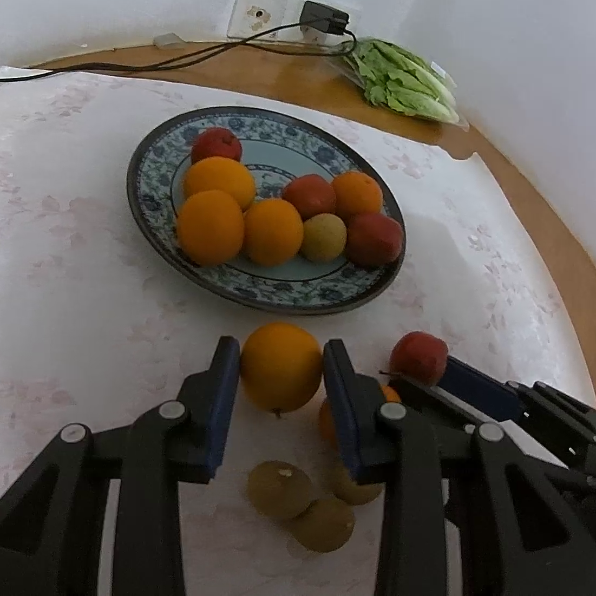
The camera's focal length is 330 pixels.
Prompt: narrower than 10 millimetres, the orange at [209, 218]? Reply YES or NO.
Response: NO

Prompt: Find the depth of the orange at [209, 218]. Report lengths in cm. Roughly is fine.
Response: Its depth is about 14 centimetres.

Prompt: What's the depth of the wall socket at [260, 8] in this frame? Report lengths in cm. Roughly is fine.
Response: Approximately 38 centimetres.

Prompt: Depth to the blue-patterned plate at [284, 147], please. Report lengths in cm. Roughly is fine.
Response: About 24 centimetres.

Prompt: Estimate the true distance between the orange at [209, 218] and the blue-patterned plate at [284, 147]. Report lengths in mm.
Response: That's roughly 129 millimetres.

